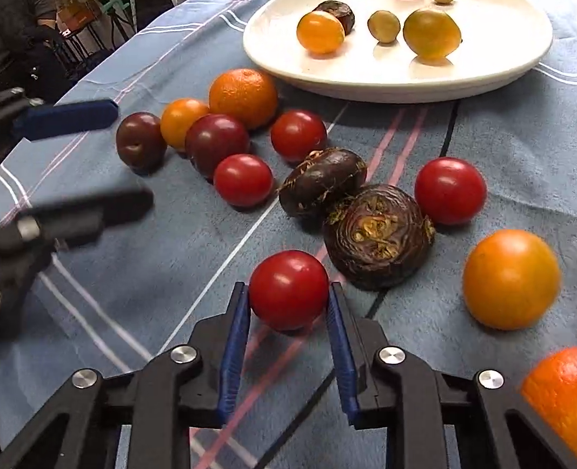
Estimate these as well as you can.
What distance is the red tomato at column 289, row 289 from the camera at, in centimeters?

About 11.0 centimeters from the camera.

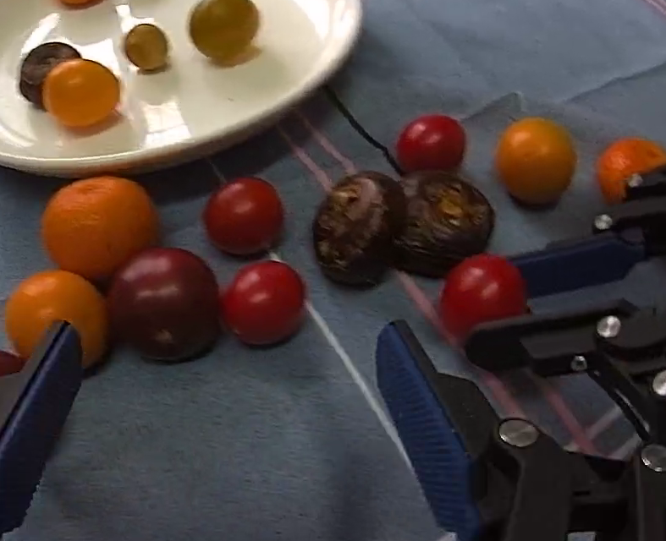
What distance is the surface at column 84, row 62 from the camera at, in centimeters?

About 21.4 centimeters from the camera.

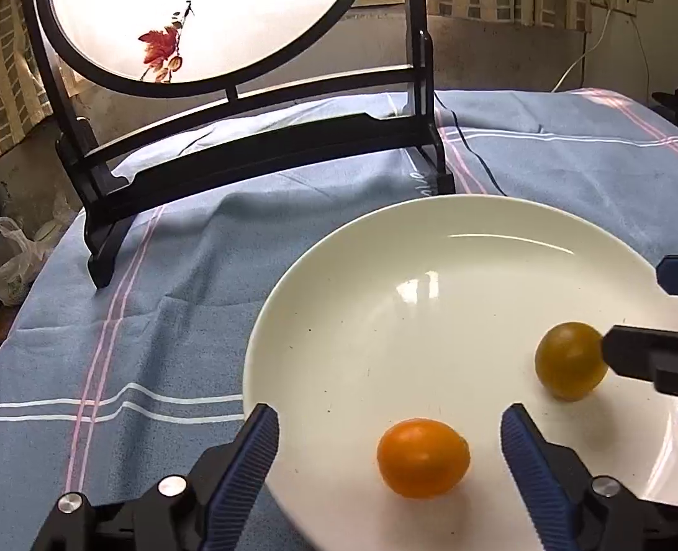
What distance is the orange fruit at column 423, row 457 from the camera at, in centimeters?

About 13.3 centimeters from the camera.

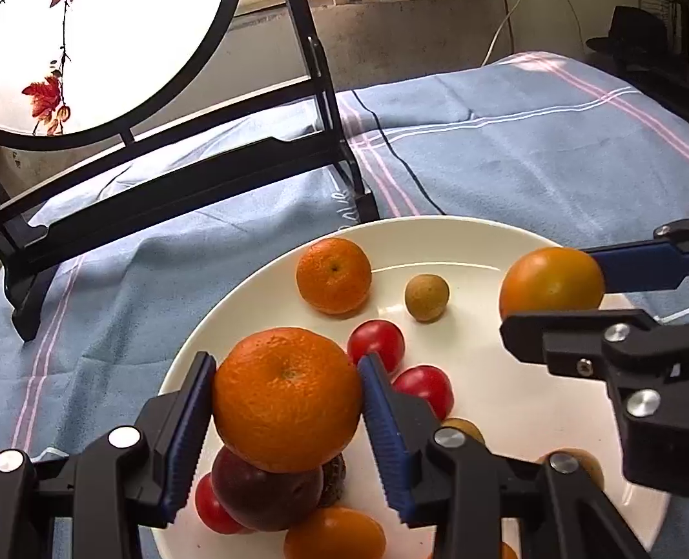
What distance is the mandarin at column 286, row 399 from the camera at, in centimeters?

About 9.8 centimeters from the camera.

